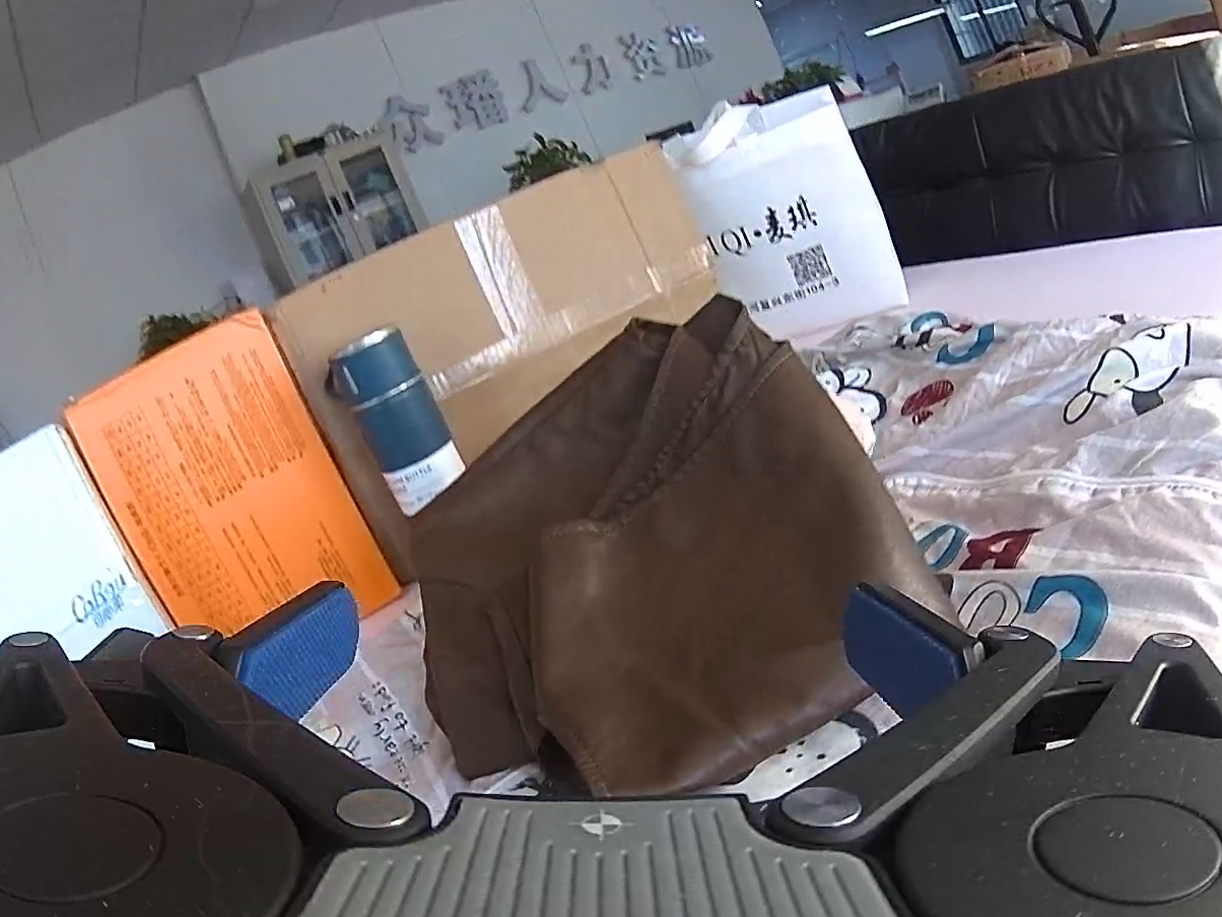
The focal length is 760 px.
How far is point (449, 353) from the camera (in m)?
0.670
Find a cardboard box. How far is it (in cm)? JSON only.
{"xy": [521, 279], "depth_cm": 69.1}
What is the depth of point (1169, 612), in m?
0.242
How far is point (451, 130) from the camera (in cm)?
441.6
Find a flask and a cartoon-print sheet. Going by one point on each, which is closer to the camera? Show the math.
Flask: pixel (399, 421), depth ≈ 58.1 cm
Cartoon-print sheet: pixel (1130, 462), depth ≈ 33.3 cm
Depths: 33.3 < 58.1
Answer: cartoon-print sheet
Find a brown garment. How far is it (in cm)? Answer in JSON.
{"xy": [683, 543], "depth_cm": 37.8}
